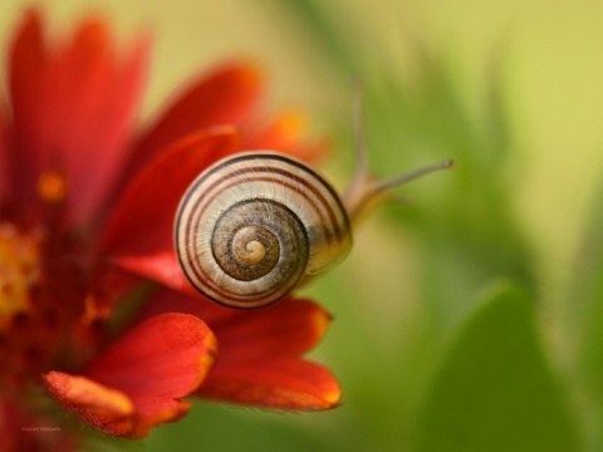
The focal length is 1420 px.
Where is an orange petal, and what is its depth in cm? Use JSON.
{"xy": [260, 352], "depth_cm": 14.8}
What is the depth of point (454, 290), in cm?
18.4
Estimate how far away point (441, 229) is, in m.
0.182
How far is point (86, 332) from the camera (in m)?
0.163
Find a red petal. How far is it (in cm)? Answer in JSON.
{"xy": [74, 111], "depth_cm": 18.6}
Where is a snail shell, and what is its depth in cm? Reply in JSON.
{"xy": [258, 229], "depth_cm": 14.2}
